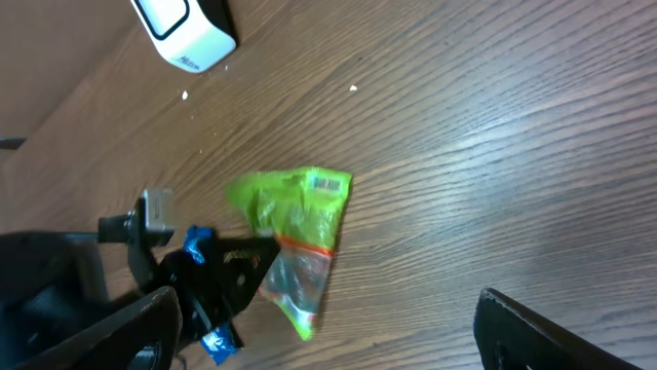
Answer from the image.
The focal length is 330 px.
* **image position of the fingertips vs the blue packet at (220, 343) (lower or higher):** higher
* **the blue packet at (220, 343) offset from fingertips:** left: 14 cm; down: 30 cm; forward: 24 cm
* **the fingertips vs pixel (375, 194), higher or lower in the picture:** lower
